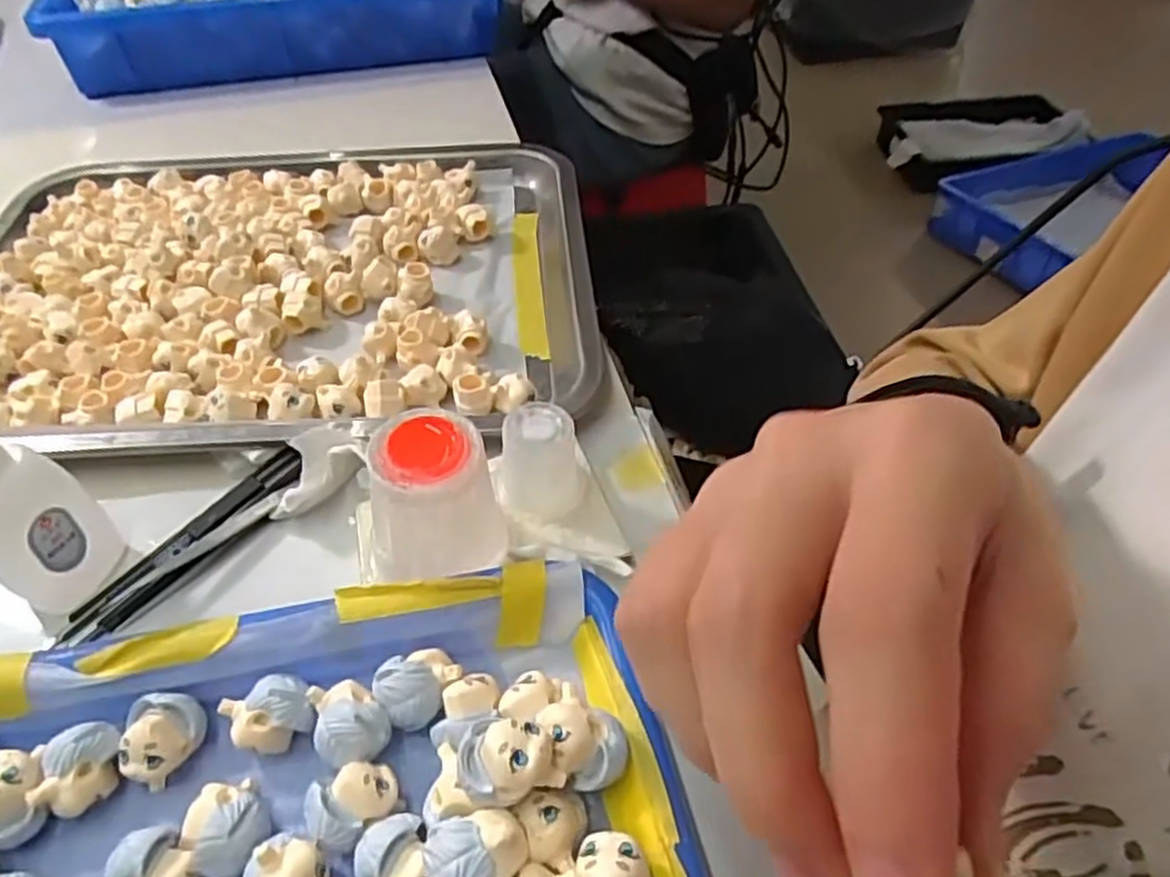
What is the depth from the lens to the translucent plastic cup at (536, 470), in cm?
31.3
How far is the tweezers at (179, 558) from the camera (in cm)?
31.3
